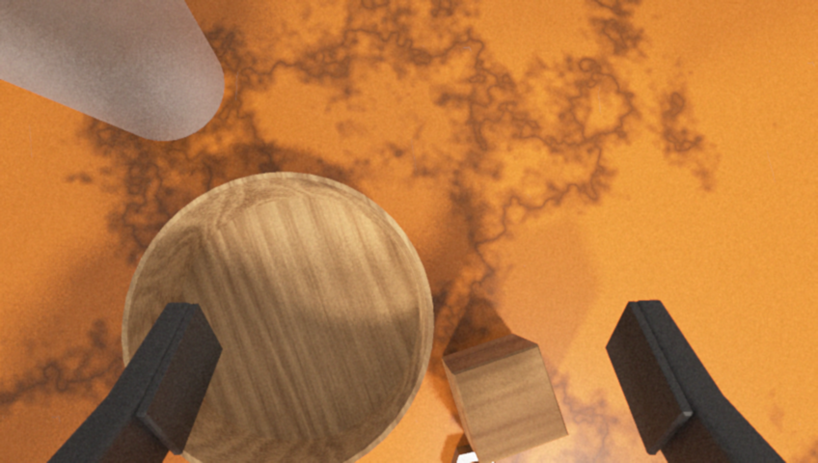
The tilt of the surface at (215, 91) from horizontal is 85°.
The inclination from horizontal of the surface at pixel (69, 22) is 85°.
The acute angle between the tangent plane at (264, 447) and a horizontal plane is 86°.
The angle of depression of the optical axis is 83°.
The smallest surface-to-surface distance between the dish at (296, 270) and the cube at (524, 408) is 9 millimetres.
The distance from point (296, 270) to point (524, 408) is 96 millimetres.
